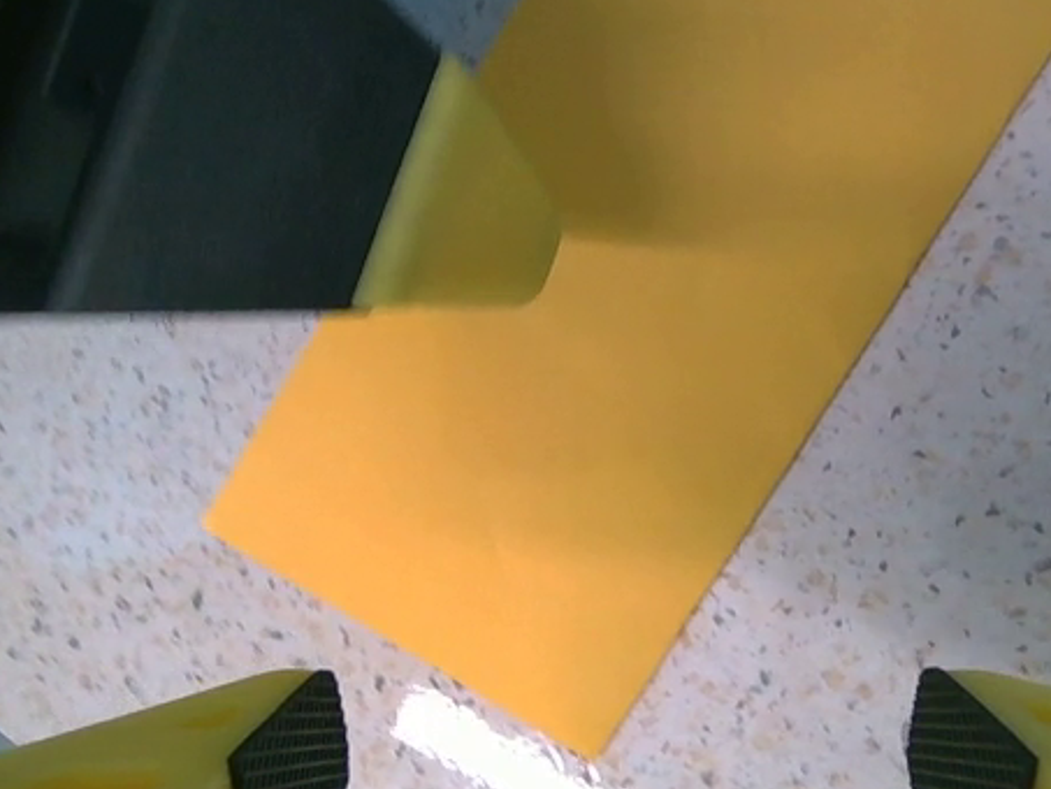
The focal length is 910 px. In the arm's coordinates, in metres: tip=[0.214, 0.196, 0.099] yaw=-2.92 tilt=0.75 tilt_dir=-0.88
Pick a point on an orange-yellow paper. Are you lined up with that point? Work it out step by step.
Orange-yellow paper: pixel (787, 19)
Going straight down, the gripper lands at: (809, 637)
Error right in the picture ≈ 0.003 m
Error up in the picture ≈ 0.130 m
Picture right, in the arm's axes = (cos(yaw), sin(yaw)) = (cos(-2.92), sin(-2.92)) = (-0.976, -0.220)
Picture up, in the arm's axes = (-sin(yaw), cos(yaw)) = (0.220, -0.976)
Move = error right × picture right + error up × picture up = 0.003 × (-0.976, -0.220) + 0.130 × (0.220, -0.976) = (0.026, -0.128) m
New position = tip + move = (0.214, 0.196) + (0.026, -0.128) = (0.240, 0.068) m
Distance to move = √(0.026² + (-0.128)²) = 0.131 m
Lined up (within 0.02 m)? 0.131 ≥ 0.02, so no
